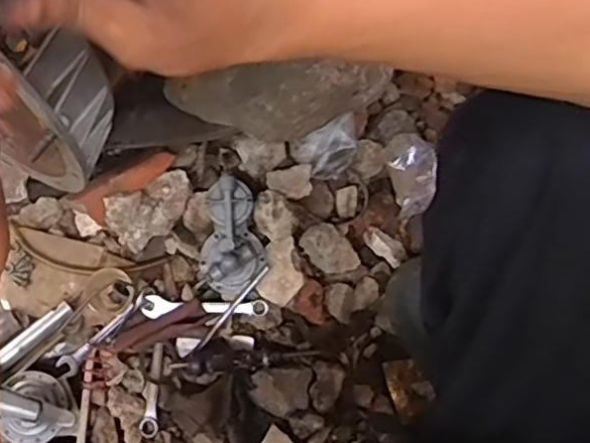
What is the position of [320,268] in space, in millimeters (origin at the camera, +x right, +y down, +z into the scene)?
(27, 55, 724)

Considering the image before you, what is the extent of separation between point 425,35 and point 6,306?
568mm

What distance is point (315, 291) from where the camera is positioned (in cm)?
71.7

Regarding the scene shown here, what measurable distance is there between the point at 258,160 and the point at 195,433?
0.320 m

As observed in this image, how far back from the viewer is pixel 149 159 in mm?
701

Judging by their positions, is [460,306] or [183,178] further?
[183,178]

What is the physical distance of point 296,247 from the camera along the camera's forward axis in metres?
0.723

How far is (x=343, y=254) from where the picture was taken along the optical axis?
72.5cm

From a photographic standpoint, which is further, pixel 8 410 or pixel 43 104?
pixel 8 410

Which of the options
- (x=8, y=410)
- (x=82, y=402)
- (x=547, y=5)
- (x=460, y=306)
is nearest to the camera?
(x=547, y=5)

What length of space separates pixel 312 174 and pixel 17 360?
39.8 centimetres

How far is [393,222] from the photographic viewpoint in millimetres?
751

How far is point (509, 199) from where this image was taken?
1.143ft

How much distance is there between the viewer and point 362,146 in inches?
29.97

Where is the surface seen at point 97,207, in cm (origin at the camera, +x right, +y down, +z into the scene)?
(-22.2, -1.6, 67.3)

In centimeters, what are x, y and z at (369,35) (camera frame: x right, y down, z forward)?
(3.2, -8.3, 28.7)

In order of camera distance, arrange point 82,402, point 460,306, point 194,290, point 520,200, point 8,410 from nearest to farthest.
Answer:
point 520,200 → point 460,306 → point 8,410 → point 82,402 → point 194,290

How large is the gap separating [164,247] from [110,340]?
0.410 feet

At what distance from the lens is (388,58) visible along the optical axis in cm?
30.2

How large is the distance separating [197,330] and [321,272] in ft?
0.523

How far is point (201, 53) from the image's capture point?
0.831 ft

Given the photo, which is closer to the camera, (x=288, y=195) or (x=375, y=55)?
(x=375, y=55)

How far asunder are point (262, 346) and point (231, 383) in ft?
0.182
